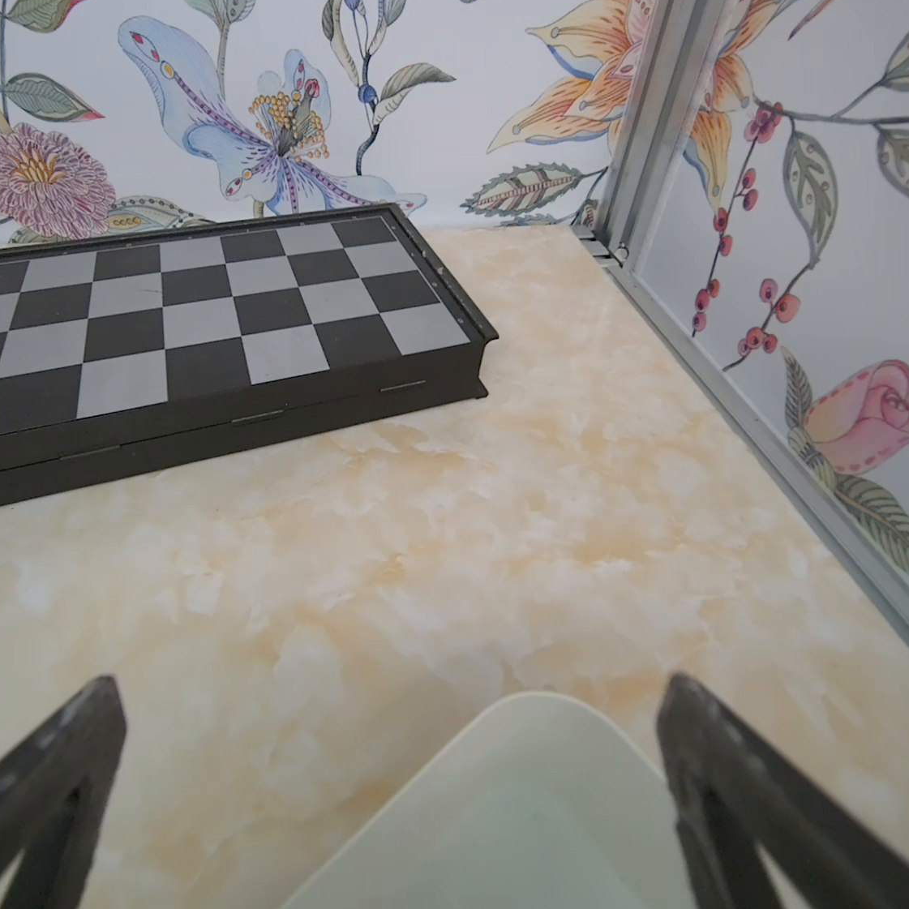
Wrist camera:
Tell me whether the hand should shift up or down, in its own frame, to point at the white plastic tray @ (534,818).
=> down
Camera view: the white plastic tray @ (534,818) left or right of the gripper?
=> right
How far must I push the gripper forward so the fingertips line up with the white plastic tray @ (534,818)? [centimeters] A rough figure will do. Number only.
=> 3
